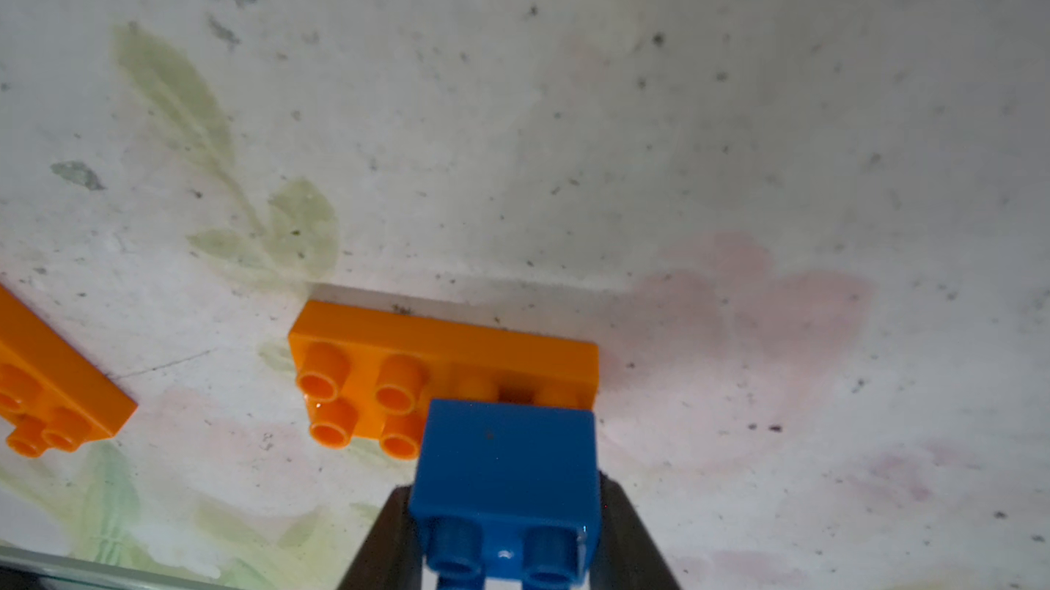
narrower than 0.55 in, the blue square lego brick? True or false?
false
